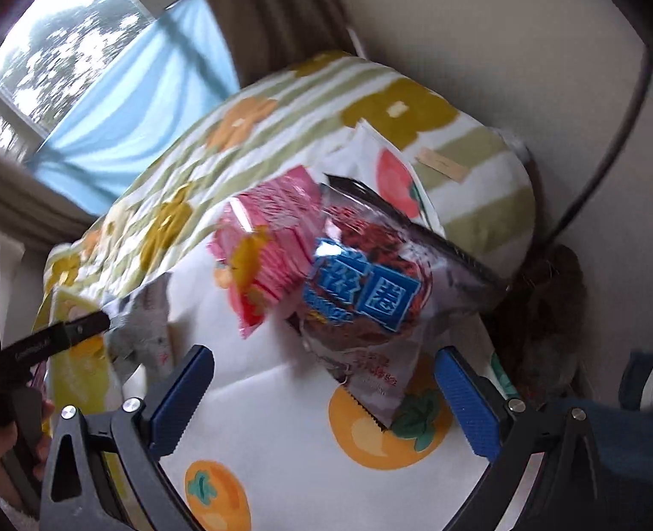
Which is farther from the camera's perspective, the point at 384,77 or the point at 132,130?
the point at 132,130

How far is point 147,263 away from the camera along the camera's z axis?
24.51 inches

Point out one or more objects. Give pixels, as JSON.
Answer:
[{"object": "blue curtain", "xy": [121, 94]}]

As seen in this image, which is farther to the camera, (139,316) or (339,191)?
(139,316)

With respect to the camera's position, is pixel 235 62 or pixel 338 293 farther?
pixel 235 62

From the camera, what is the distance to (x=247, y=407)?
18.1 centimetres

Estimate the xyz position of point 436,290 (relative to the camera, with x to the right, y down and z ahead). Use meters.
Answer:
(0.044, 0.010, 0.096)

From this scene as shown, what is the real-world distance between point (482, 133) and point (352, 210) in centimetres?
42.8

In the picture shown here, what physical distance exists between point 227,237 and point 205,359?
0.323ft

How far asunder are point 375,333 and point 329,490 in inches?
5.20

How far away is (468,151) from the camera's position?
376 millimetres

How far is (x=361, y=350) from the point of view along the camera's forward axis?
0.398 feet

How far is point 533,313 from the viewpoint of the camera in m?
0.451

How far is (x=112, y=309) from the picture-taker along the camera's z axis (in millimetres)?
190

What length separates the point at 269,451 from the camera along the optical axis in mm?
160

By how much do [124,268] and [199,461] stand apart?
779 millimetres

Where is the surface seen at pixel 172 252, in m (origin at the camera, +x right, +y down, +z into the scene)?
(-0.392, -0.036, 0.581)

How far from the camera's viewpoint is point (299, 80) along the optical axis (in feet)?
2.349
